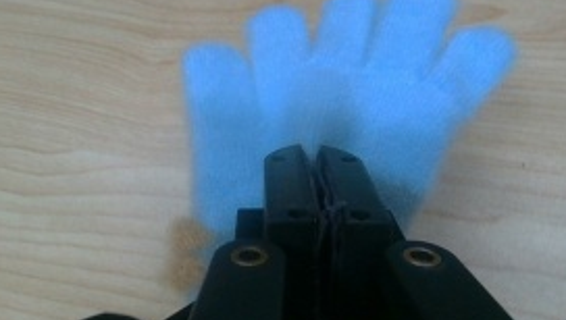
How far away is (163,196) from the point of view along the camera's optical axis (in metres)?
0.16

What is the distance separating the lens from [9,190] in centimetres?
17.0

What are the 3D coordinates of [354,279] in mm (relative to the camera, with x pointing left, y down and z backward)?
(-12, 21, -78)

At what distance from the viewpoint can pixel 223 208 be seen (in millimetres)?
153

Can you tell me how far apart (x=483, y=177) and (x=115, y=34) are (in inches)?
6.62

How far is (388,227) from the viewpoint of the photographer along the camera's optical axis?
7.7 centimetres

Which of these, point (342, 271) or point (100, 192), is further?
point (100, 192)

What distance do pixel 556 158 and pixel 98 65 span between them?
18.5 cm

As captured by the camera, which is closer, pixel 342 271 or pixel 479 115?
pixel 342 271

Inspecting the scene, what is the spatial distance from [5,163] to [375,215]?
0.16 metres

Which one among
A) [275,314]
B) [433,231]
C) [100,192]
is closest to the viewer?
[275,314]

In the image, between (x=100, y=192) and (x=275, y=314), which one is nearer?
(x=275, y=314)

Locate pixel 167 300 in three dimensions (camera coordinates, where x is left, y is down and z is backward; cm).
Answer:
(3.7, 4.5, -14.3)

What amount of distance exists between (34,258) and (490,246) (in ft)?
0.50

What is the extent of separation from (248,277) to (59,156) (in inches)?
5.45

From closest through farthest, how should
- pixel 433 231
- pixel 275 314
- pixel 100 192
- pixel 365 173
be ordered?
pixel 275 314 → pixel 365 173 → pixel 433 231 → pixel 100 192

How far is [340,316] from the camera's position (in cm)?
7.9

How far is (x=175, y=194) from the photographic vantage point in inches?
6.39

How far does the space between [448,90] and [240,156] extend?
0.07 m

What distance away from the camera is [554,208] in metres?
0.15

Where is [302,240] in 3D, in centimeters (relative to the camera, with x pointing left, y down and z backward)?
(-0.3, 1.4, -7.8)

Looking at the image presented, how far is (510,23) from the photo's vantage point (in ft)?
0.61

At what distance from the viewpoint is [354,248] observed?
0.253 feet
